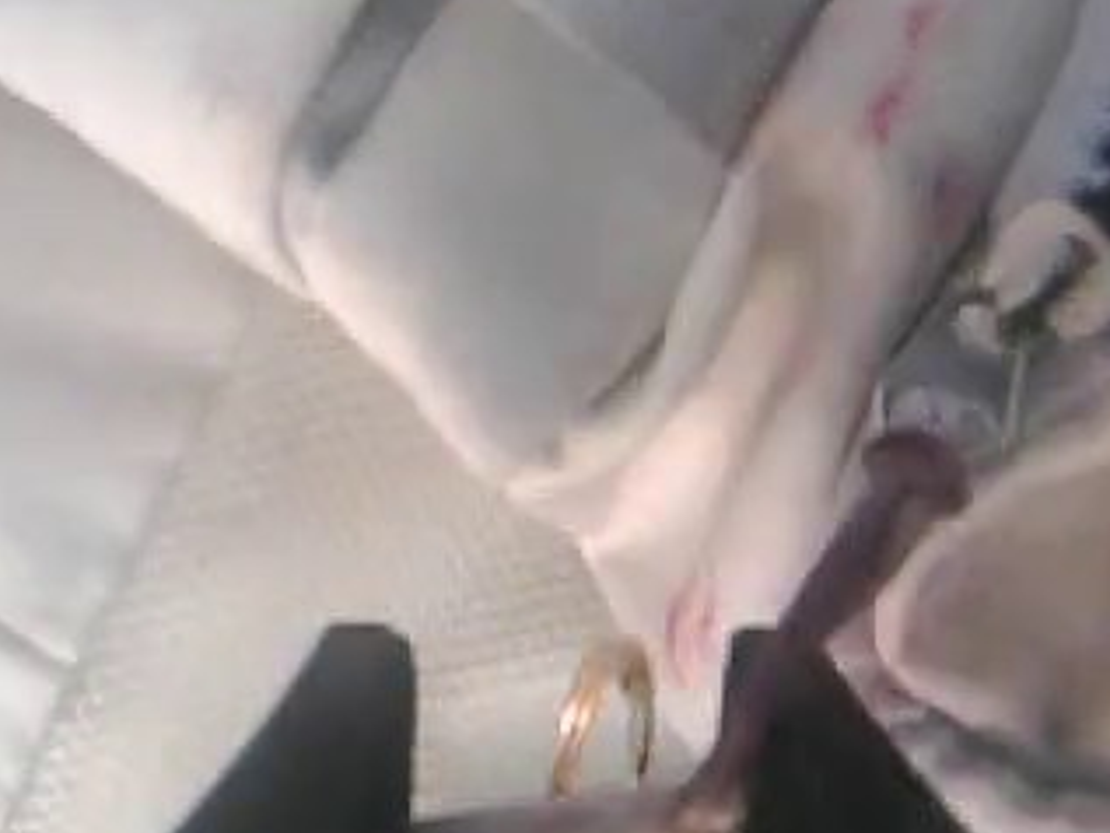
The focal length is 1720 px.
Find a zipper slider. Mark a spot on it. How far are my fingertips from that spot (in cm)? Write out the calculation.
Where the fingertips would meet: at (571, 734), depth ~ 12.0 cm
Zipper slider: at (1048, 285), depth ~ 12.7 cm
Forward = object depth - fingertip depth = 12.7 - 12.0 = 0.7 cm
Right of the fingertips ~ 3.5 cm
Down from the fingertips ~ -3.1 cm
Total distance = sqrt(forward**2 + right**2 + down**2) = sqrt(0.7**2 + 3.5**2 + (-3.1)**2) = 4.7 cm
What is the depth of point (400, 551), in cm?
17.4
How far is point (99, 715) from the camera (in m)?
0.174
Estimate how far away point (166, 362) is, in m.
0.175
